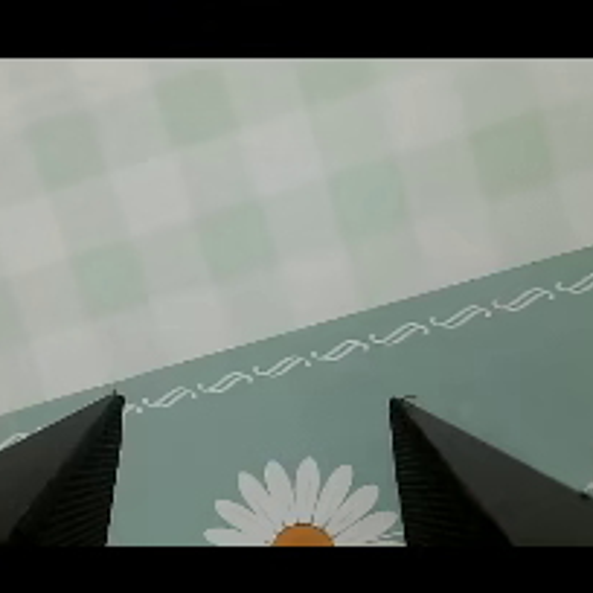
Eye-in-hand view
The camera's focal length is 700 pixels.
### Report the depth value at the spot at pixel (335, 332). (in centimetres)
39.9

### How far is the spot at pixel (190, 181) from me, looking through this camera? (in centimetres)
39.3

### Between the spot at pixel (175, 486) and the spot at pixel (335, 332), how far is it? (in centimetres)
13.4

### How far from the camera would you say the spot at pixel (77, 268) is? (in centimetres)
40.3

